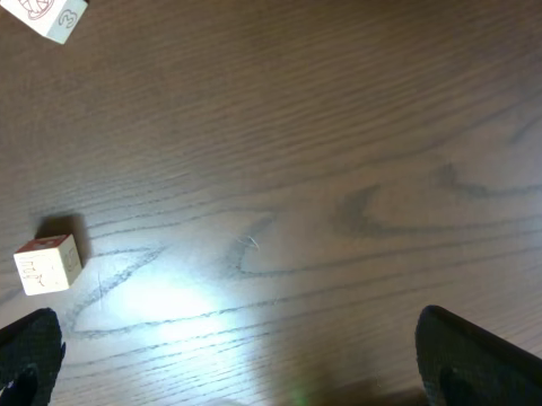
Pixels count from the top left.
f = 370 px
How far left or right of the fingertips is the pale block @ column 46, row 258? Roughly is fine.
The horizontal offset in the image from the tool tip to the pale block @ column 46, row 258 is 121 mm left.
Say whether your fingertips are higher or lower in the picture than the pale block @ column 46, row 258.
The fingertips are lower in the picture.
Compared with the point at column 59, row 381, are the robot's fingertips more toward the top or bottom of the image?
The robot's fingertips are nearer the top of the image than the point at column 59, row 381.
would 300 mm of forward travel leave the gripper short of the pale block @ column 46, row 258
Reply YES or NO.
NO
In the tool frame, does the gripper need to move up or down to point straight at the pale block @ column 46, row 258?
In the gripper's frame, the vertical direction toward the pale block @ column 46, row 258 is down.
